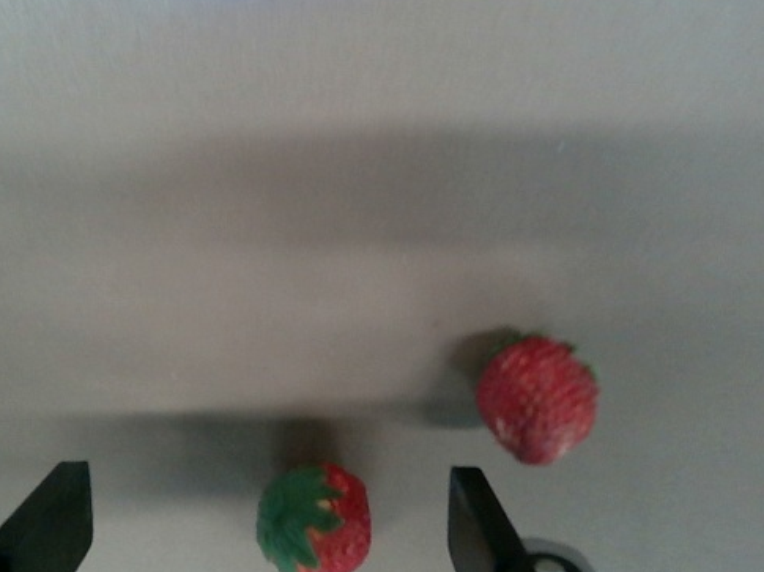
what sideways move puts the gripper in line with the strawberry at [314, 525] (m)?
=> Right: 0.01 meters
i need the depth for the strawberry at [314, 525]
1: 0.24 meters
2: 0.16 meters
=> 2
